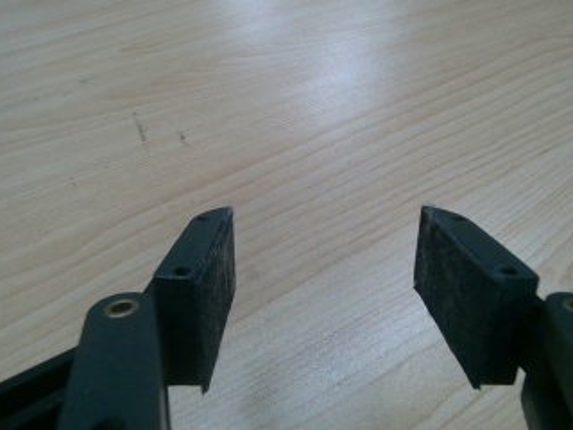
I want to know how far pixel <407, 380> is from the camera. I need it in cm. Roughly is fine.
It's roughly 14 cm from the lens.
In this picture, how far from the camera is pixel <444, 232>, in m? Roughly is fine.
Somewhere near 0.09 m.
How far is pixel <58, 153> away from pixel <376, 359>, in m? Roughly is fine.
Approximately 0.21 m.
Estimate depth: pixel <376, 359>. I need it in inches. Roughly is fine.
Estimated at 6 in.
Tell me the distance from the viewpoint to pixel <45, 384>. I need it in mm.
It's roughly 63 mm from the lens.
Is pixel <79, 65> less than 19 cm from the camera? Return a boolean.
false
